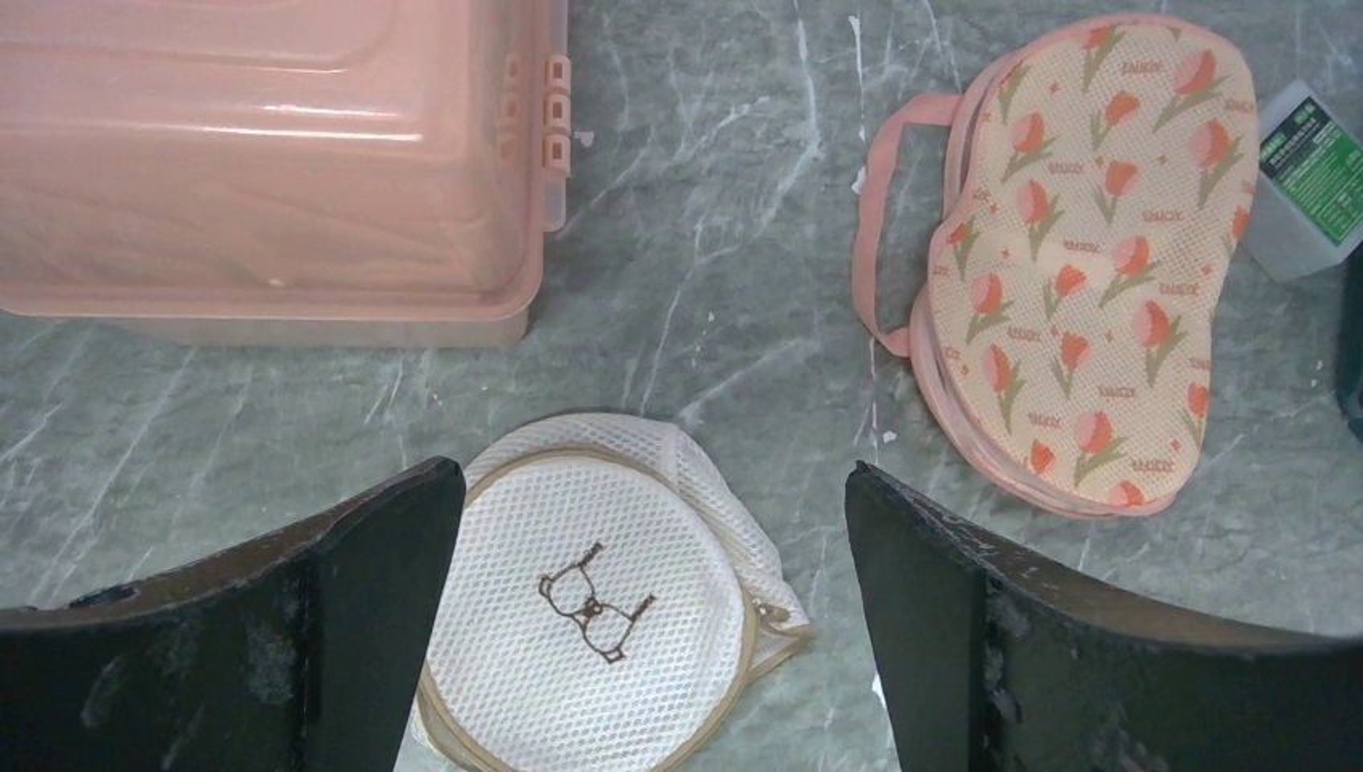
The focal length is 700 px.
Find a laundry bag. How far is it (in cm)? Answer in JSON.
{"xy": [1053, 338], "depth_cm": 41.6}
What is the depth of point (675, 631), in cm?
34.6
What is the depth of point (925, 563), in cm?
10.1
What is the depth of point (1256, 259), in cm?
47.5
